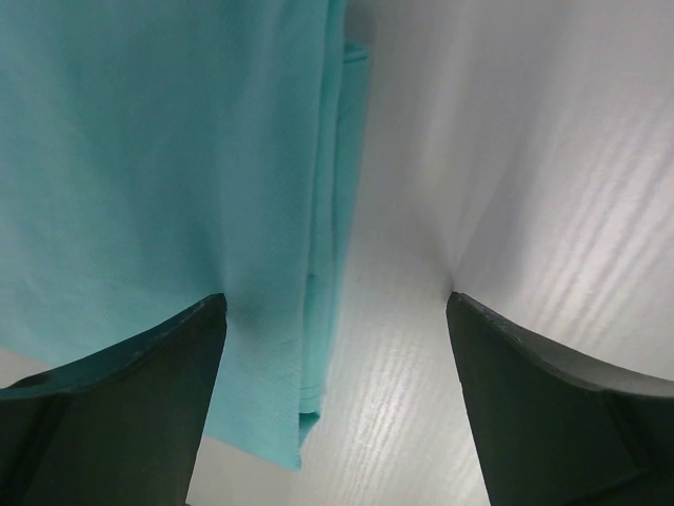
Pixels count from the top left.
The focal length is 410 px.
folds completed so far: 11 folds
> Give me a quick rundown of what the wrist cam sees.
A folded piece of plain fabric lies on a pale, smooth surface, taking up the left side of the view. Two dark gripper fingers reach in from the bottom corners, the left one over the fabric and the right one over bare surface. Soft streaks of light and shadow run across the surface.
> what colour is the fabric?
The fabric is teal.
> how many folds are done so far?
11 folds are done so far.
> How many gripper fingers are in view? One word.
Two
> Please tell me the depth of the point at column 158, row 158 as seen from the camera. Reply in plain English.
The point at column 158, row 158 has a depth from the camera of 15.0cm.
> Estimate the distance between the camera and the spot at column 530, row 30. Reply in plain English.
The estimated depth of the spot at column 530, row 30 from the camera is 10.8cm.
